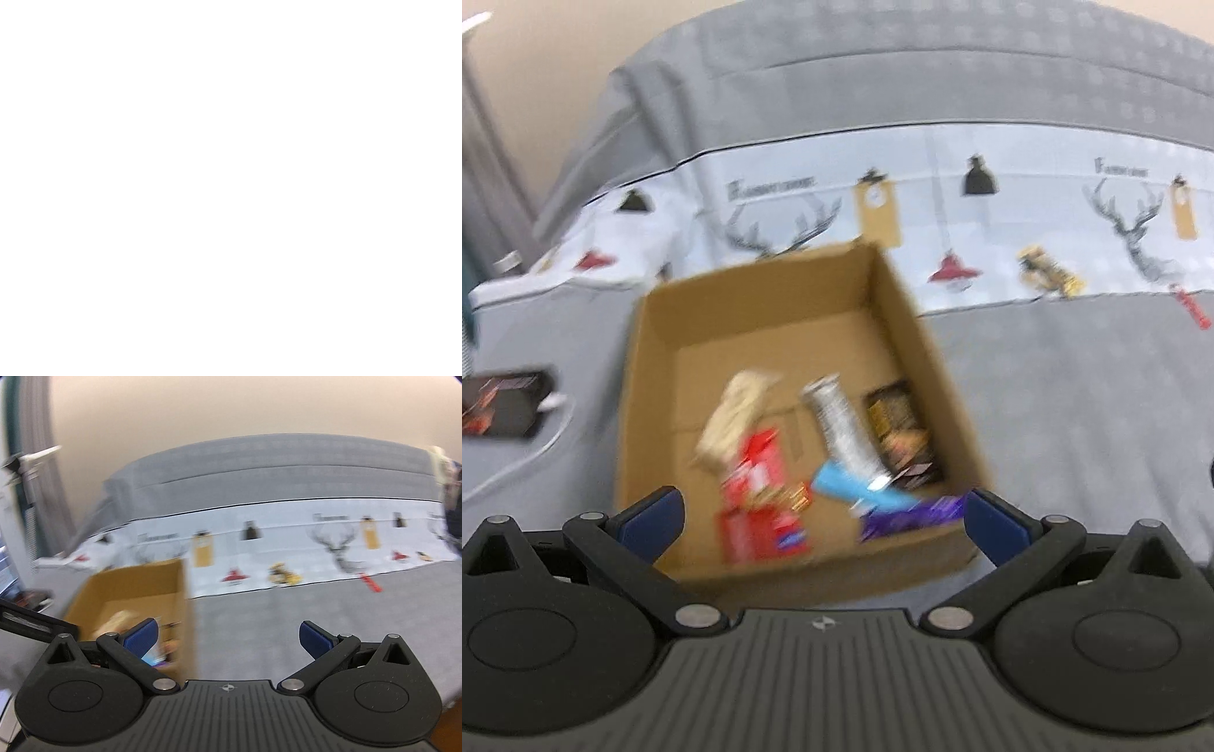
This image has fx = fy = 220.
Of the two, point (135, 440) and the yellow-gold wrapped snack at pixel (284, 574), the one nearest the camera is the yellow-gold wrapped snack at pixel (284, 574).
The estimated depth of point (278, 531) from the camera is 71.0 cm.
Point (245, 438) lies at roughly 68.3 cm from the camera.
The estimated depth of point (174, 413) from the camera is 72.2 cm.
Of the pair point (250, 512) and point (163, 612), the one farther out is point (250, 512).
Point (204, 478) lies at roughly 70.8 cm from the camera.
